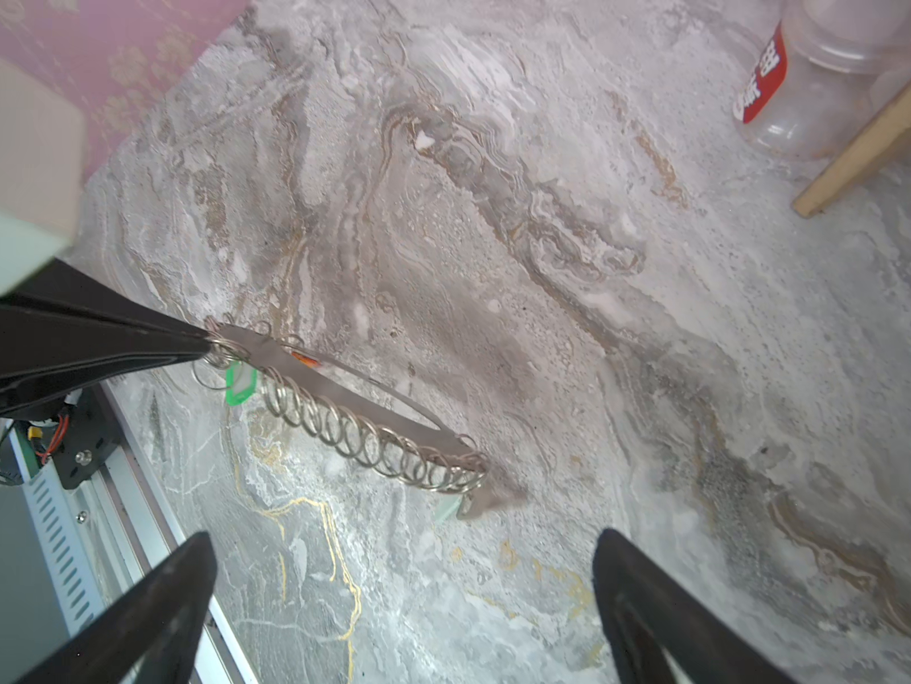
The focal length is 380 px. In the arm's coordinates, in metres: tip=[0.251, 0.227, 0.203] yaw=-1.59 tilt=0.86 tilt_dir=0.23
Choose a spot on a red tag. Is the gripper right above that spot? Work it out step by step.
Red tag: at (768, 74)
Going straight down, the gripper lands at: (473, 509)
Offset right in the picture ~ 0.213 m
Offset up in the picture ~ 0.248 m
Picture right, in the arm's axes = (cos(yaw), sin(yaw)) = (cos(-1.59), sin(-1.59)) = (-0.019, -1.000)
Picture up, in the arm's axes = (-sin(yaw), cos(yaw)) = (1.000, -0.019)
Move = offset right * picture right + offset up * picture up = 0.213 * (-0.019, -1.000) + 0.248 * (1.000, -0.019) = (0.244, -0.218) m
Goal = tip + move = (0.251, 0.227) + (0.244, -0.218) = (0.495, 0.009) m
Distance to move = sqrt(0.244**2 + (-0.218)**2) = 0.327 m
Lined up (within 0.02 m)? 0.327 >= 0.02, so no
